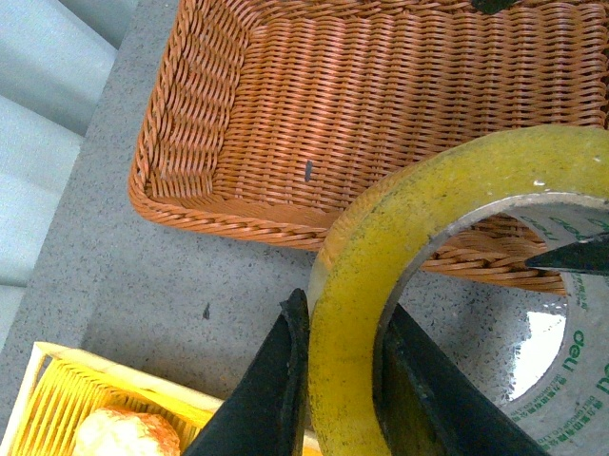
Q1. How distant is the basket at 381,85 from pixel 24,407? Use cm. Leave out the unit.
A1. 34.9

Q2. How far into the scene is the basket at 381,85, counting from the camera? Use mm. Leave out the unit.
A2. 290

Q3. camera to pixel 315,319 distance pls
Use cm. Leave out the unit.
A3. 7.9

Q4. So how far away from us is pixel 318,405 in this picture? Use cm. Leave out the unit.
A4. 8.0

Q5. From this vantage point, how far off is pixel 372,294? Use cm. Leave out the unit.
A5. 7.9

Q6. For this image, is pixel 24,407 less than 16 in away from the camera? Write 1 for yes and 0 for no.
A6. 1

